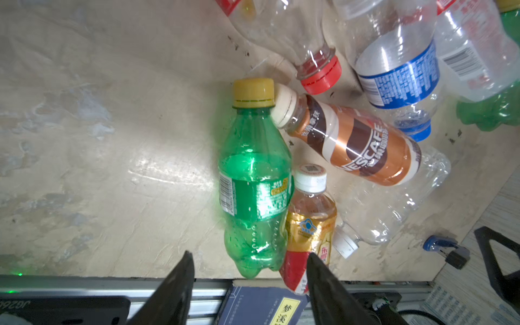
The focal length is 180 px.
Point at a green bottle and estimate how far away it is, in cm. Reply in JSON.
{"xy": [253, 180], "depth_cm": 12.6}
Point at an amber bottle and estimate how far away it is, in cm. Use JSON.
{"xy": [309, 222], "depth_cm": 17.3}
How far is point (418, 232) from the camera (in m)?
0.385
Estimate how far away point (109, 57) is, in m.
0.123
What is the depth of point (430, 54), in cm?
14.2
